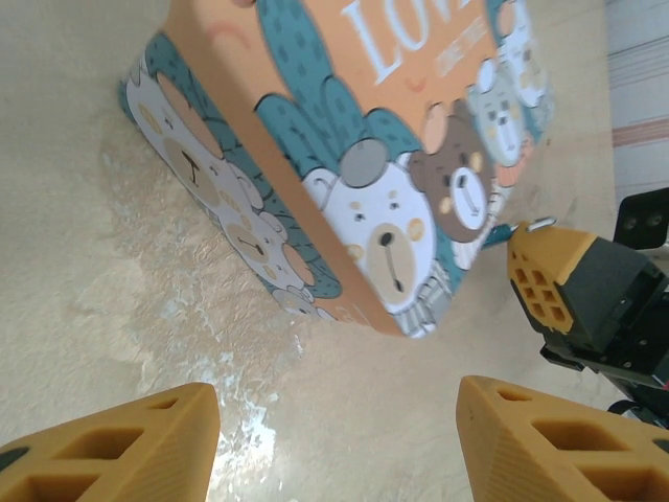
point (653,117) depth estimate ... 56 cm
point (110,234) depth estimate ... 14 cm
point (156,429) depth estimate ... 7 cm
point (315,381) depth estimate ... 20 cm
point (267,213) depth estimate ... 14 cm
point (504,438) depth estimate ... 7 cm
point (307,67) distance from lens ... 11 cm
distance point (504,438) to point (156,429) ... 6 cm
